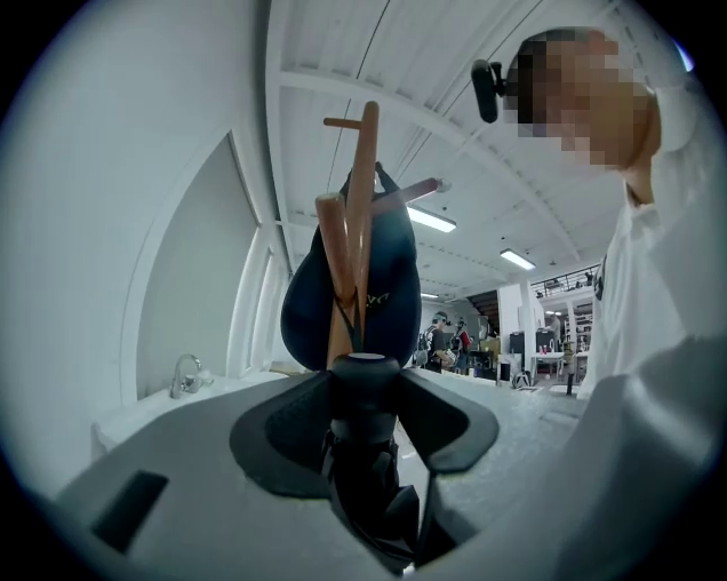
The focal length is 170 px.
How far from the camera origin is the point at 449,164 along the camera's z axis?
1.391m

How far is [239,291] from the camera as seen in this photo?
196.8 cm

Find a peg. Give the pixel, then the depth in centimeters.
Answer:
[337, 243], 11.3 centimeters

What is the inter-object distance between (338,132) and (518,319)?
598.9 centimetres

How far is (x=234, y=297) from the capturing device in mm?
1839

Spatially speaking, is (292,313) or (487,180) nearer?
(292,313)

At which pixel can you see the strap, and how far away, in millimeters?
(346, 323), 155 millimeters

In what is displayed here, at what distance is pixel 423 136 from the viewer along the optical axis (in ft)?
3.872

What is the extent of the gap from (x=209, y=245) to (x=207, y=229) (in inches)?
5.63

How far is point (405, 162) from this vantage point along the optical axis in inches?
58.84

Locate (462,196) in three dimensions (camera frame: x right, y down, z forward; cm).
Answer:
(121.4, -115.7, 179.2)

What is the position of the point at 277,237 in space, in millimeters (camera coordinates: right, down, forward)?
(-1494, -919, 2741)

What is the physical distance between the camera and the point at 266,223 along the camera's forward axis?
2132 mm

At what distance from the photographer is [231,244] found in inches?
58.40

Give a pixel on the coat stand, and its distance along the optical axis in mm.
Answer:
(364, 205), 187 mm

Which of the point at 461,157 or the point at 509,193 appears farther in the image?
the point at 509,193

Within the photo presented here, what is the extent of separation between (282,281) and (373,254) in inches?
174.15

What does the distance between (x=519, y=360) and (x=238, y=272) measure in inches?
236.81

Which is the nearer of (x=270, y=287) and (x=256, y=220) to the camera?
(x=256, y=220)

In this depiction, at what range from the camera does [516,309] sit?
4139mm
